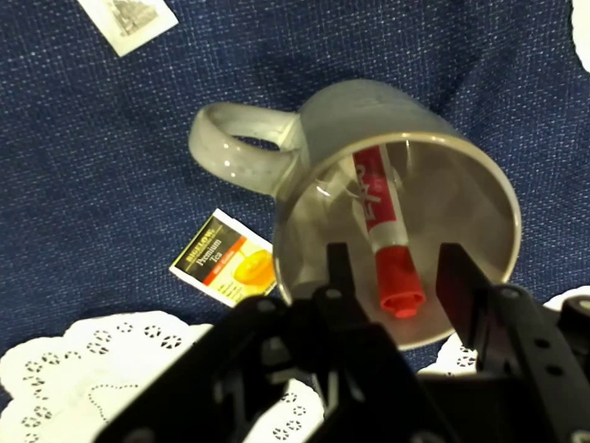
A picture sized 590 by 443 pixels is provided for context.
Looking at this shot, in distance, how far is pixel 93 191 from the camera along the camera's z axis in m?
0.268

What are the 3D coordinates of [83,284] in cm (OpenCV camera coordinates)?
(-13.7, 4.1, 29.8)

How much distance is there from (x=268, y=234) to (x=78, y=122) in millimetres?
123

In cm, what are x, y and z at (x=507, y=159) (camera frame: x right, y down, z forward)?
(12.9, -3.8, 26.8)

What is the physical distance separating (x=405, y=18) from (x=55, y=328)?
0.963ft

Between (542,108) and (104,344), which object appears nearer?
(542,108)

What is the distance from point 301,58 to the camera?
0.237 metres

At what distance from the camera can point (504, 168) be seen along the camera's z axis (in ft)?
0.890

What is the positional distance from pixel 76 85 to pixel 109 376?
0.207 metres

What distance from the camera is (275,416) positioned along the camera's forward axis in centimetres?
36.2

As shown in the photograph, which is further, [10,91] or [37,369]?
[37,369]

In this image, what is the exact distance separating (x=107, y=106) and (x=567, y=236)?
0.295 m

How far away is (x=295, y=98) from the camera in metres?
0.246

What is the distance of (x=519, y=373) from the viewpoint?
8.9 cm

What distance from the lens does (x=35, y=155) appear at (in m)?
0.258

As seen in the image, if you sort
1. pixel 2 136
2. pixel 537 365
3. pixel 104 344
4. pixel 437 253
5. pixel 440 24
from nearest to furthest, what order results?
pixel 537 365, pixel 437 253, pixel 440 24, pixel 2 136, pixel 104 344

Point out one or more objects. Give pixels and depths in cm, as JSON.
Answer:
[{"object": "marker", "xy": [385, 203], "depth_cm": 17.5}]

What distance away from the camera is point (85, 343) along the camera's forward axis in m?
0.316
